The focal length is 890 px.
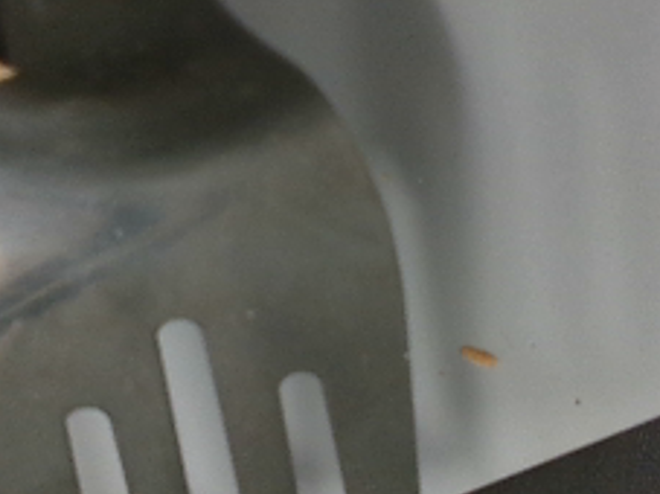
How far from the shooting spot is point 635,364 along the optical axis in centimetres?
14.8

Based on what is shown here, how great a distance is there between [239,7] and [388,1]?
18 mm

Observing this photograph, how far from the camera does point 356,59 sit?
0.368 ft

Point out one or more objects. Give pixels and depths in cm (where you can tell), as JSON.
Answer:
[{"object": "spatula", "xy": [167, 268]}, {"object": "grey roof", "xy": [574, 152], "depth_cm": 12.3}]

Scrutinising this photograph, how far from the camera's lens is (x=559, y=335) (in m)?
0.143

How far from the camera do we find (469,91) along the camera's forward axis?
11.6 centimetres

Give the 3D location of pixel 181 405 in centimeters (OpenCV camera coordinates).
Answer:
(-2.4, 2.5, 14.3)

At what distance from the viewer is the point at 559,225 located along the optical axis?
0.428 ft

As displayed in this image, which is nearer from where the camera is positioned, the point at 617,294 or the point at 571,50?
the point at 571,50

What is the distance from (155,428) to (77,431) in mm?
57

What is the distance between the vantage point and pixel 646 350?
0.147 m

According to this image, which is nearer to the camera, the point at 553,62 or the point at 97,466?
the point at 553,62

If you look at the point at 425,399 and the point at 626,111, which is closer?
the point at 626,111

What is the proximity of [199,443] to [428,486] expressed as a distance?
1.69 inches

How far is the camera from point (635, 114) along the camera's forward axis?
0.121 metres

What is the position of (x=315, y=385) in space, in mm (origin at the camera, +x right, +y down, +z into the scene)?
(-2, 22, 142)

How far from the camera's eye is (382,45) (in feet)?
0.366
